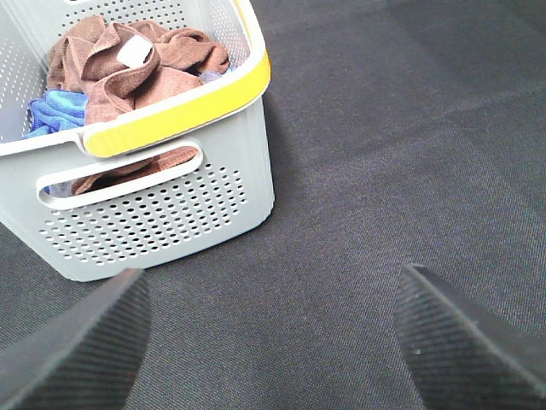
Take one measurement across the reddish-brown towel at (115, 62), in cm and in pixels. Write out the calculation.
Real size ≈ 20.7 cm
Edge pixels: (49, 87), (199, 31)
Size in the image = √((199 - 49)² + (87 - 31)²) = 160 px
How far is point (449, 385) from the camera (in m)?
0.092
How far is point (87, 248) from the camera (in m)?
0.376
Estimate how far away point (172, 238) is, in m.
0.397
